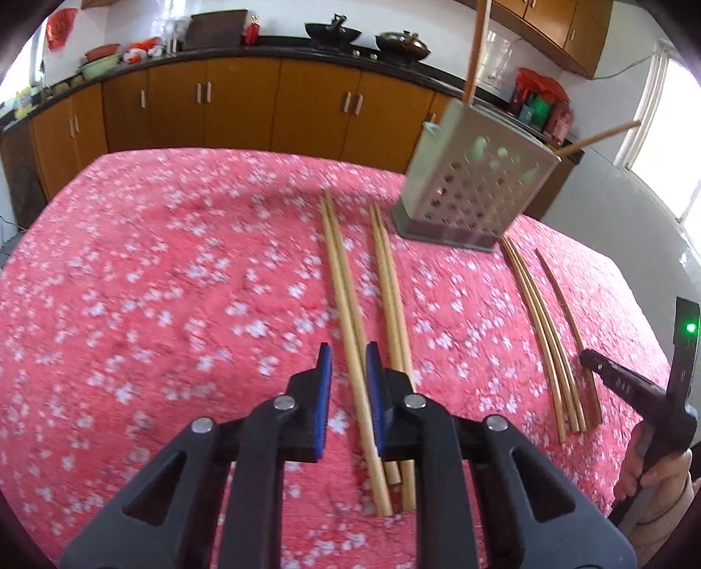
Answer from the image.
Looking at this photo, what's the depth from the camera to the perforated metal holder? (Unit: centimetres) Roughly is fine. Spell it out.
twenty-two centimetres
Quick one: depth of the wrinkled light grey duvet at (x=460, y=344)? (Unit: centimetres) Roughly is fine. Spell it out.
not in this picture
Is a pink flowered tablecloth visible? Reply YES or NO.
YES
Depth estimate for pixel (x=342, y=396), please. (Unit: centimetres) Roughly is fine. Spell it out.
fifteen centimetres
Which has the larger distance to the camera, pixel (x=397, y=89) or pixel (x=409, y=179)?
pixel (x=397, y=89)
